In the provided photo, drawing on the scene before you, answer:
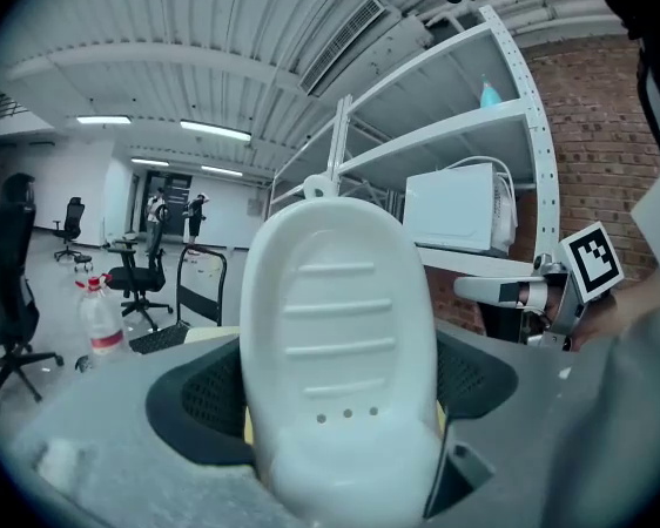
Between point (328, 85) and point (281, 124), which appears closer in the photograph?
point (328, 85)

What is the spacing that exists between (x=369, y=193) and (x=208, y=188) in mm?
5271

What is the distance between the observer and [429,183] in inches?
18.91

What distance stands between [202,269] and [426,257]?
380.6cm

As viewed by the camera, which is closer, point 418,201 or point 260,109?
point 418,201

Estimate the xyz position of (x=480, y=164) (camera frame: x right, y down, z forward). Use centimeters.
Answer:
(40.2, -25.6, 33.4)

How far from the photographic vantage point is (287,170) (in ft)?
6.760

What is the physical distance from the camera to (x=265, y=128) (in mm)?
2555

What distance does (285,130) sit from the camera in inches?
103.49

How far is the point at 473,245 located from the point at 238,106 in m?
3.266

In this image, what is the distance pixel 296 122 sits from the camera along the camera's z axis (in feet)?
7.699

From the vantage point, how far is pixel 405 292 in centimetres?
6.9

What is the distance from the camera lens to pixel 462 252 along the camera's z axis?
0.424 metres

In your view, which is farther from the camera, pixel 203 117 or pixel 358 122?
pixel 203 117

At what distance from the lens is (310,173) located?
206.3 cm

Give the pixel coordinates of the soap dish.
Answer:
(336, 339)

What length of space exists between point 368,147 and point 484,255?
4.289 feet

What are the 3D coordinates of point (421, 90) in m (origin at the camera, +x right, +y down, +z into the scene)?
(0.456, -0.867, 0.581)
